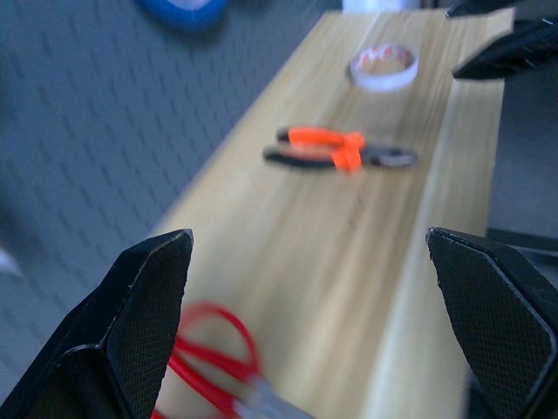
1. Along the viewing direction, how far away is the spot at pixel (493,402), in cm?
~7.1 cm.
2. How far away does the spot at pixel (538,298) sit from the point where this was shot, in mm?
~63 mm.
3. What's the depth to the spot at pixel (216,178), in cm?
~40.8 cm.
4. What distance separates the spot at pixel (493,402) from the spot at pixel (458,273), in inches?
~1.2 in.
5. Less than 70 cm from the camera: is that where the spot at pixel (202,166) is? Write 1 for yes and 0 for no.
1
